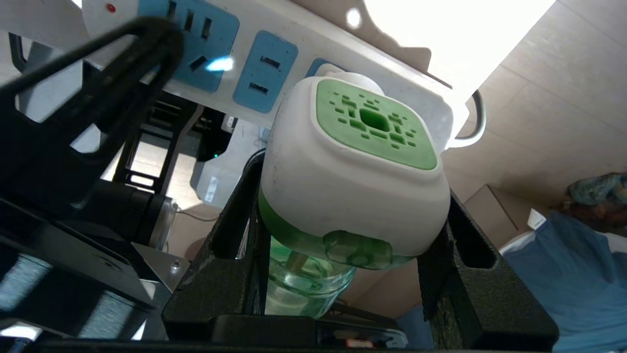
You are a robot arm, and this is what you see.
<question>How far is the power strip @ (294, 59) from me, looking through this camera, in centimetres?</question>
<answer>14.7 cm</answer>
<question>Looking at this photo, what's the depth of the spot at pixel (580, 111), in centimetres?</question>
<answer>116.0 cm</answer>
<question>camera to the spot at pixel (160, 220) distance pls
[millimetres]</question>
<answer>402 mm</answer>
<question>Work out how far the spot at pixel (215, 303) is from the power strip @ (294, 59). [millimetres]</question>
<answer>113 mm</answer>
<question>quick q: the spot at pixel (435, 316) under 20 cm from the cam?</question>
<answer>yes</answer>
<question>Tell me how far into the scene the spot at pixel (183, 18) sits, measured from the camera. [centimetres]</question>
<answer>13.3 cm</answer>
